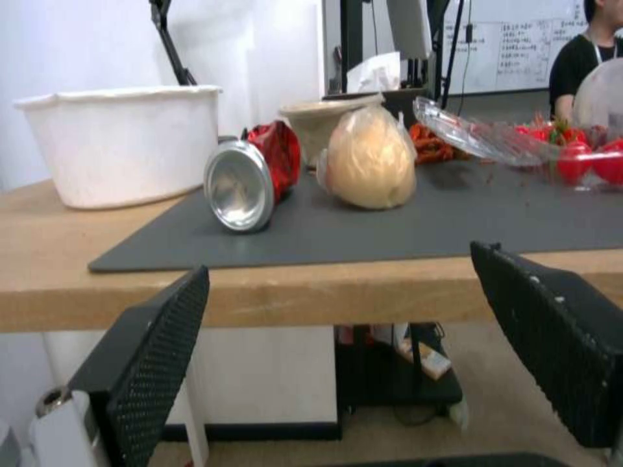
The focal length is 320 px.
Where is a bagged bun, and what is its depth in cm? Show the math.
Position in the image: (368, 167)
Opposite edges: (330, 140), (415, 174)
Size in pixels = √((415 - 330)² + (174 - 140)²) = 92 px
Physical size ≈ 7.7 cm
Depth = focal length × physical size / size in pixels = 320 × 7.7 / 92 = 26.8 cm
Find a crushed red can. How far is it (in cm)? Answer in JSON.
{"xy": [250, 174], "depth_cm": 23.1}
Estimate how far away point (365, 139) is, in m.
0.259
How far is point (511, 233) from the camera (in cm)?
21.3
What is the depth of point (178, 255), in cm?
22.2
